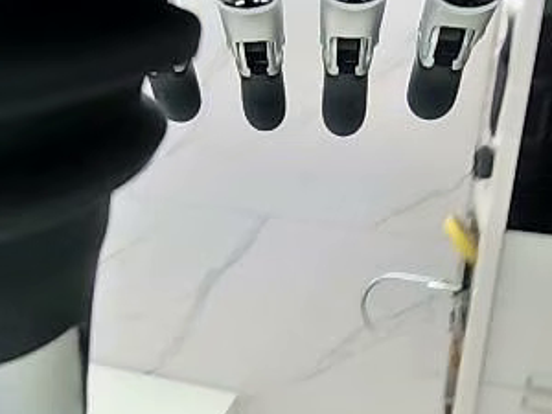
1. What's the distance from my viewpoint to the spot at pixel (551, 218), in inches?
50.4 inches
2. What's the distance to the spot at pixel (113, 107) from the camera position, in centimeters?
6.5 centimeters
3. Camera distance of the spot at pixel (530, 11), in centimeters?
115.9 centimeters
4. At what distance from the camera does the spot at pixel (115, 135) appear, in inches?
2.6 inches
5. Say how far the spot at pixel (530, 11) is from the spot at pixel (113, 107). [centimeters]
128.1 centimeters
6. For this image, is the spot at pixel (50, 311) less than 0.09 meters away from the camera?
Yep
